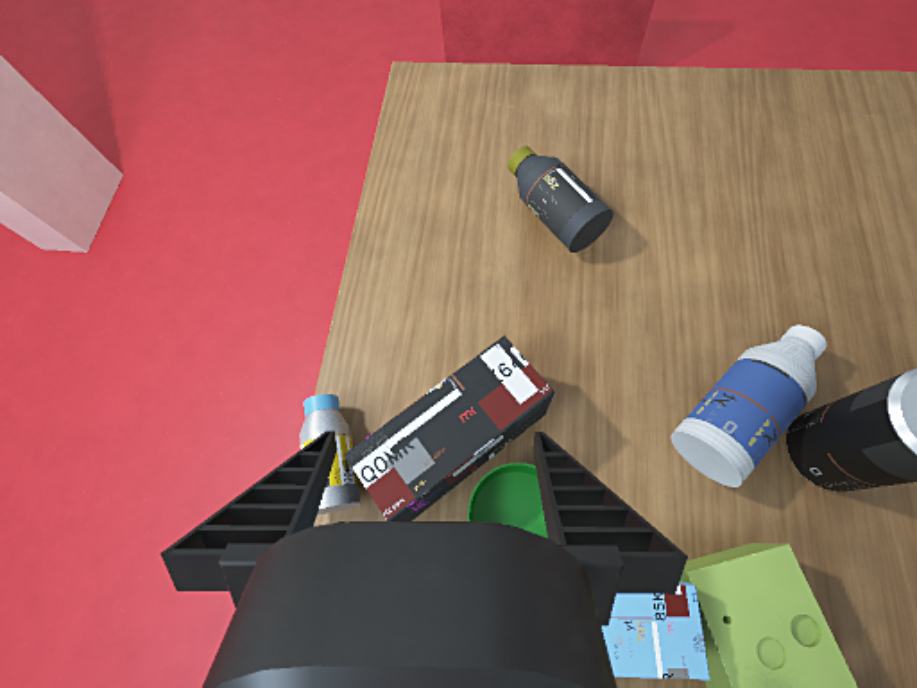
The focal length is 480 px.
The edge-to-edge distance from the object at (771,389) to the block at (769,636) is 4.2 cm.
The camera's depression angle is 68 degrees.
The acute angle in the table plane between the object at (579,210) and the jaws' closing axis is 55 degrees.
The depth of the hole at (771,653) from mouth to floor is 0.3 cm.
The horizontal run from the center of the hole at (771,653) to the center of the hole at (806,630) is 2.8 cm.
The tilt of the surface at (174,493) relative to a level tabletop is 0 degrees.
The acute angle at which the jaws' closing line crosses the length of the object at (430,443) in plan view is 37 degrees.
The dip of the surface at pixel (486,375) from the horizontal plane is 0 degrees.
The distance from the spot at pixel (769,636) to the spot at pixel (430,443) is 25.3 cm.
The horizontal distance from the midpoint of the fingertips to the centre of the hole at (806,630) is 23.5 cm.
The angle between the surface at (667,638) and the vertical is 90 degrees.
